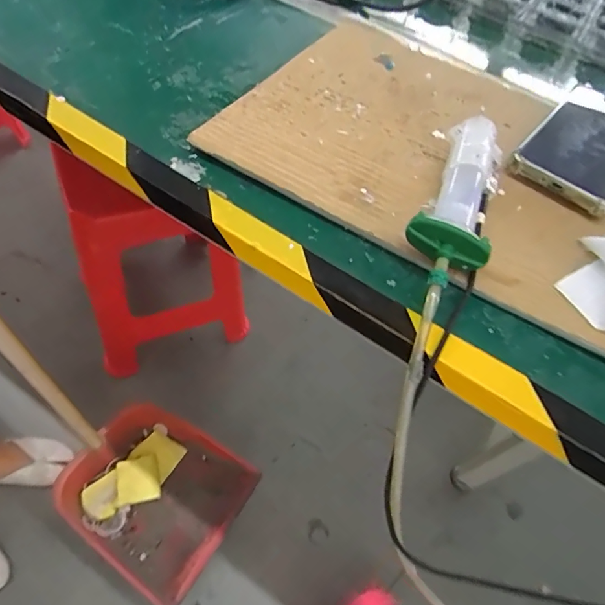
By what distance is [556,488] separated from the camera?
35.97 inches

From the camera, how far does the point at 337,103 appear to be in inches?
14.40

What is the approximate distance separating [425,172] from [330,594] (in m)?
0.797

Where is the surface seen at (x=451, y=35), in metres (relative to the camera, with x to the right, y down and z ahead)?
(0.184, -0.329, 0.557)

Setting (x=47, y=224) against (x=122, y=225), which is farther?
(x=47, y=224)

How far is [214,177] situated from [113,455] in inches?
24.95

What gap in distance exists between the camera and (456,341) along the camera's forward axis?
256mm

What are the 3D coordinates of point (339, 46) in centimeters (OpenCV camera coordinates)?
(3.5, -24.8, 43.5)

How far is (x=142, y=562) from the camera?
0.701 m

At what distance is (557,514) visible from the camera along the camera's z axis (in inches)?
35.77

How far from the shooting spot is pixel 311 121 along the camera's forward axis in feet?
1.136

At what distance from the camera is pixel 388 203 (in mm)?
305

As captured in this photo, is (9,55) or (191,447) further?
(191,447)

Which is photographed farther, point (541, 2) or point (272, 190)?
point (541, 2)

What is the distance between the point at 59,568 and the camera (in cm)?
77.0

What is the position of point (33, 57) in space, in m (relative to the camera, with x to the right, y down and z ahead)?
(-0.220, -0.200, 0.362)

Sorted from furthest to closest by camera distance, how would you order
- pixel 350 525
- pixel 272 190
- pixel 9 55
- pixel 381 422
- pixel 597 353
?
pixel 381 422
pixel 350 525
pixel 9 55
pixel 272 190
pixel 597 353

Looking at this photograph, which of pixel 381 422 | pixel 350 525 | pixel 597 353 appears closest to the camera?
pixel 597 353

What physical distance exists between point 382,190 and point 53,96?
256 mm

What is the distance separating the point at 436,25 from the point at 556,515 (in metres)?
0.932

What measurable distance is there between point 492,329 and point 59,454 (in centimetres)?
88.9

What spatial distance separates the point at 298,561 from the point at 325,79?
2.727 feet

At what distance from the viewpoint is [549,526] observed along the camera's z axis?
91.2cm
